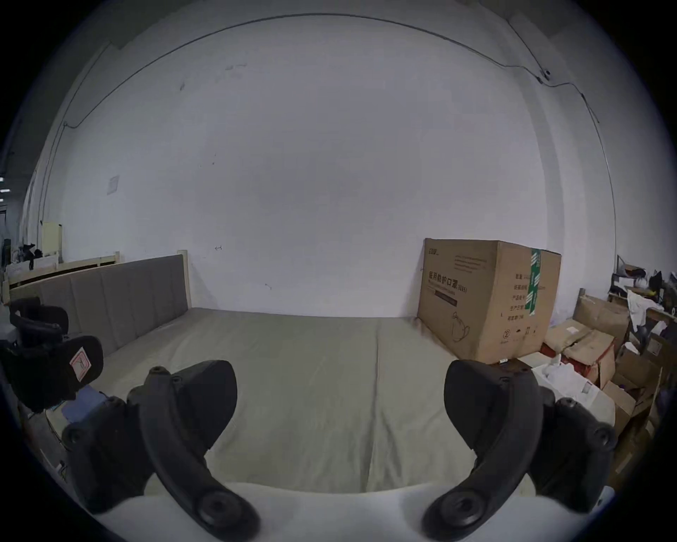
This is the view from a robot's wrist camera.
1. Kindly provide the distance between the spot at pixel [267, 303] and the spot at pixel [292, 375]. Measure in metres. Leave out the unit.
0.636
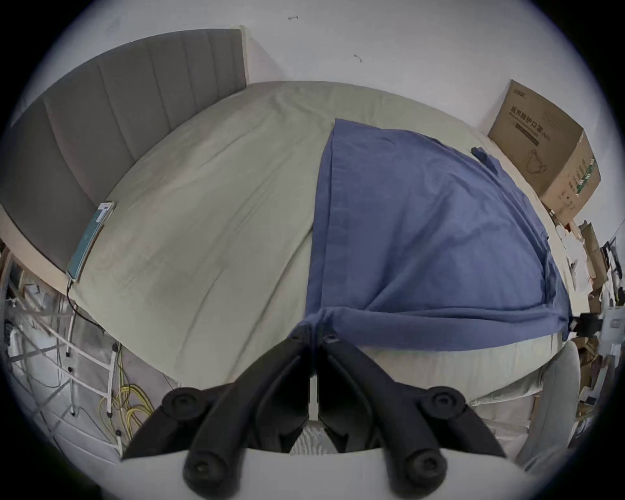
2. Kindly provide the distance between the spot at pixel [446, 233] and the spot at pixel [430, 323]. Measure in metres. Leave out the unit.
0.125
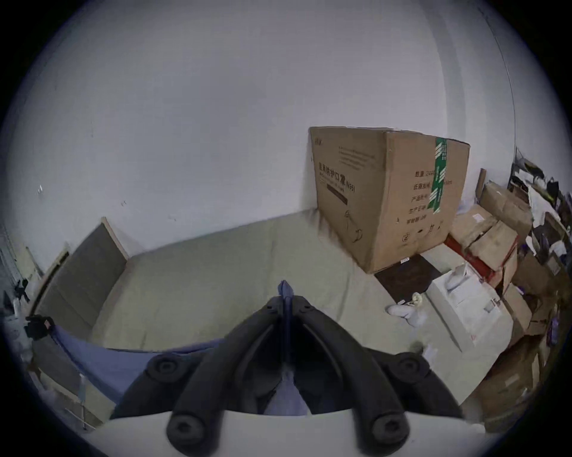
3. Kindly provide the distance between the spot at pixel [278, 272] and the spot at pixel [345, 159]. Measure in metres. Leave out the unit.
0.502
